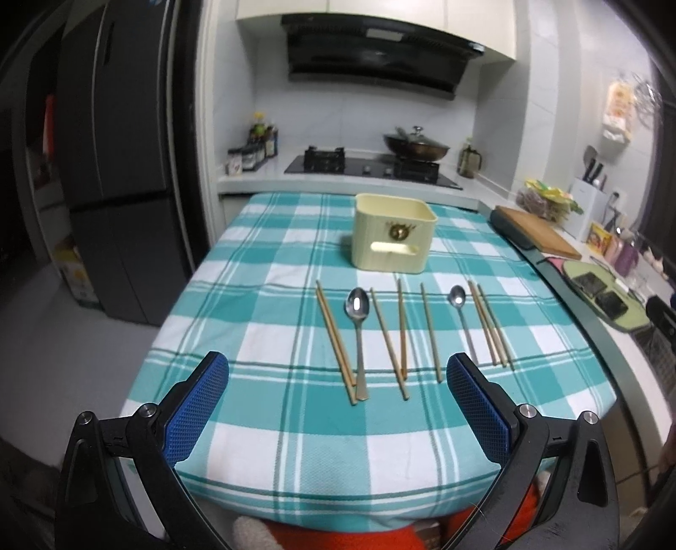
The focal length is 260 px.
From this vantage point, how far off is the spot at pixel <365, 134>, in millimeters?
around 1271 millimeters

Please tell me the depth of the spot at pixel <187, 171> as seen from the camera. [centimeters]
around 75.5 centimeters

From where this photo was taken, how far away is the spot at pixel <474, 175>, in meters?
around 1.234 meters

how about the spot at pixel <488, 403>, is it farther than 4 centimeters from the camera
yes

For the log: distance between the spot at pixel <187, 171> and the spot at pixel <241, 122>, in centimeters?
around 43.1 centimeters

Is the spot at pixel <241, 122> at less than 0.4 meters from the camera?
no

